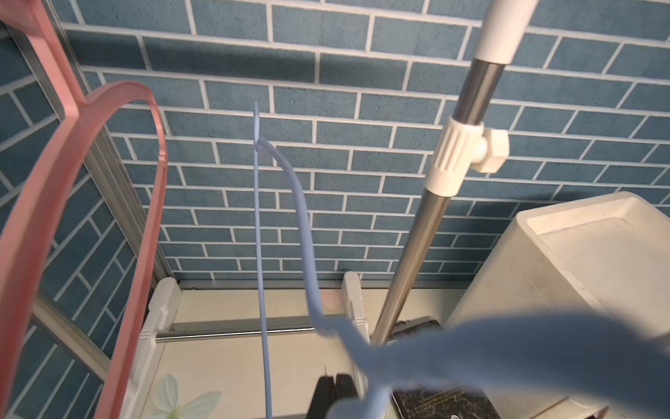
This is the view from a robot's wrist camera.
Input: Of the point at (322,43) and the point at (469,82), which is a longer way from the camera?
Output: point at (322,43)
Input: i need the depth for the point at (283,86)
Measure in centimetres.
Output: 38.0
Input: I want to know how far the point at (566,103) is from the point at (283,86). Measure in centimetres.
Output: 42.1
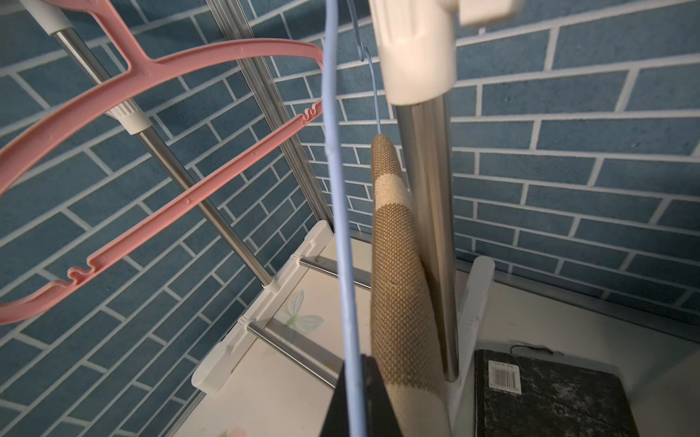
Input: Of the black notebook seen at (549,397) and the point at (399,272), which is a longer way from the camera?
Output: black notebook seen at (549,397)
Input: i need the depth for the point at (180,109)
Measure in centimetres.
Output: 36.0
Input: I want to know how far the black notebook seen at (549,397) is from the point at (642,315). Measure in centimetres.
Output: 19.9
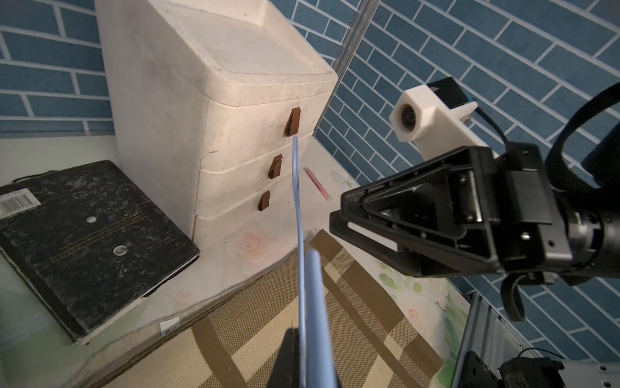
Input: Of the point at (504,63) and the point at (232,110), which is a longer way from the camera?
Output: point at (504,63)
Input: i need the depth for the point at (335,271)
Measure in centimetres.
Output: 40.2
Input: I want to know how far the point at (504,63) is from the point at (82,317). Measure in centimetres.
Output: 81.3
